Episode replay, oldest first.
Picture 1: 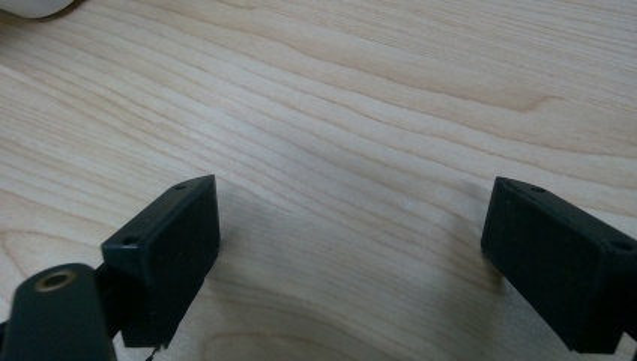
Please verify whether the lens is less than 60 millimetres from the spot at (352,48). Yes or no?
No
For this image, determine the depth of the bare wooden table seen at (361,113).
125 millimetres
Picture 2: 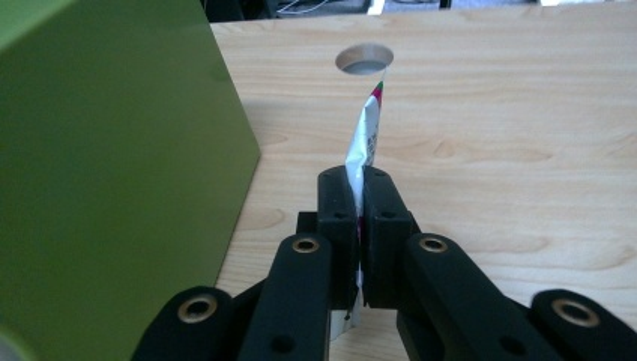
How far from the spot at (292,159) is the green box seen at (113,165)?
123 millimetres
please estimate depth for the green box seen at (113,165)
104 millimetres
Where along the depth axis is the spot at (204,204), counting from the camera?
157 millimetres
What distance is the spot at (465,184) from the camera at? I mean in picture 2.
182 millimetres
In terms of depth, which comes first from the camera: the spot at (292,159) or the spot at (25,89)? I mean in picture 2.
The spot at (25,89)
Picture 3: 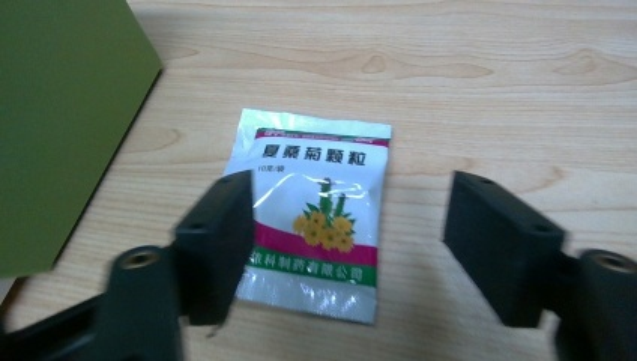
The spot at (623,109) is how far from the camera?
141 millimetres
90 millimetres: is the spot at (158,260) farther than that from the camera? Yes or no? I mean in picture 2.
Yes
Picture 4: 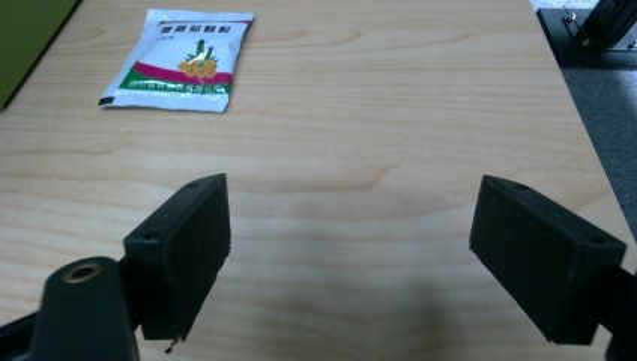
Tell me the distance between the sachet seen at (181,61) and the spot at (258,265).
125 millimetres
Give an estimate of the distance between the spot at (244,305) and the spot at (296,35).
156 millimetres
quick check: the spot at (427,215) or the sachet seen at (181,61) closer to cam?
The spot at (427,215)
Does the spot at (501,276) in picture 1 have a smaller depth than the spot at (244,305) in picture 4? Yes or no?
Yes
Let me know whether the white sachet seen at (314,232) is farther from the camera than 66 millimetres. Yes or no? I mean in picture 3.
Yes
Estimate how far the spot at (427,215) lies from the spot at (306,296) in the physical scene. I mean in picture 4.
58 millimetres
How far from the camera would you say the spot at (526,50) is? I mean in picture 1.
139 millimetres
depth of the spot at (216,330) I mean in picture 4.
115 millimetres
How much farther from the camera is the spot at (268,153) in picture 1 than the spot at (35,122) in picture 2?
36 millimetres
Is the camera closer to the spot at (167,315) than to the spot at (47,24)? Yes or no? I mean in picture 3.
Yes
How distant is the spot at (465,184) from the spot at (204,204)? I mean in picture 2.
139 millimetres
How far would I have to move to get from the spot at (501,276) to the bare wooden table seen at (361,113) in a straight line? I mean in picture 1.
72 millimetres
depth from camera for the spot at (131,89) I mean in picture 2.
110 millimetres
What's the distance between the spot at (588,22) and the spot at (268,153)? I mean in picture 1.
155 millimetres
